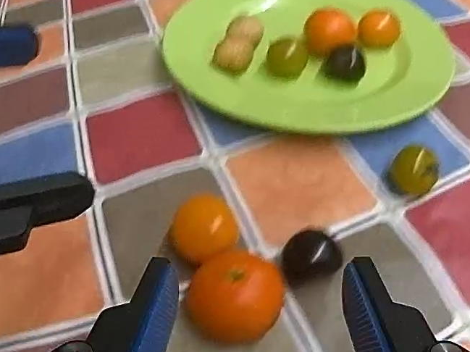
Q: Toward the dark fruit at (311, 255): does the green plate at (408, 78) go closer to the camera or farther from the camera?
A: closer
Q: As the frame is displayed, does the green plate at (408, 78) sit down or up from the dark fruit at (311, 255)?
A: up
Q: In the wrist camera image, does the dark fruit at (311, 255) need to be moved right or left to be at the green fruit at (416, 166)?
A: right
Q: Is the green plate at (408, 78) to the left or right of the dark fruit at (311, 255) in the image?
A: right
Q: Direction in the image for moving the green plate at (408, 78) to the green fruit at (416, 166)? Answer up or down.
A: down
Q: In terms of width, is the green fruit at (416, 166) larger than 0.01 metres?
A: Yes
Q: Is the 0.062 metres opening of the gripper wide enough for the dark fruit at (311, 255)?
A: Yes
